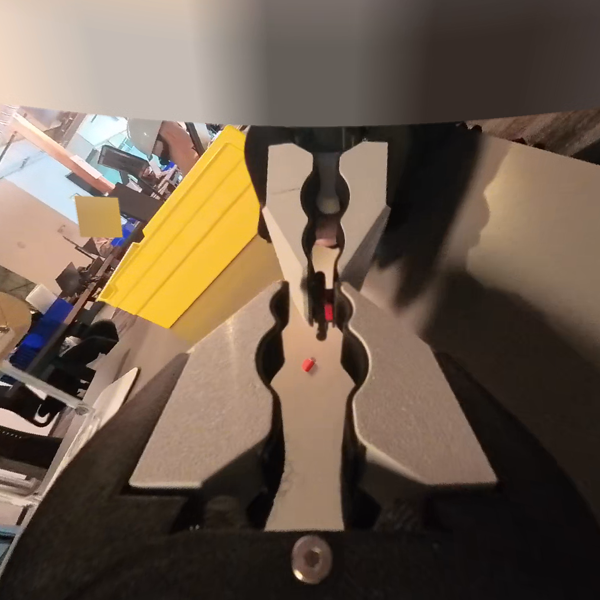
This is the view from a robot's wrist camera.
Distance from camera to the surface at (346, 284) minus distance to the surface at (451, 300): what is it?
-4.5 cm
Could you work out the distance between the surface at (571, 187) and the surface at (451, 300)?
7.4 cm
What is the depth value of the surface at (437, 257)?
20.2 cm
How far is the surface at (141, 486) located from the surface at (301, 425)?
14.7 cm
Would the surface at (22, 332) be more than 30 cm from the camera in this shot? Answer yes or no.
Yes
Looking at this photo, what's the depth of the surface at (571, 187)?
16.1 cm
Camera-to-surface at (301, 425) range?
20.1 cm
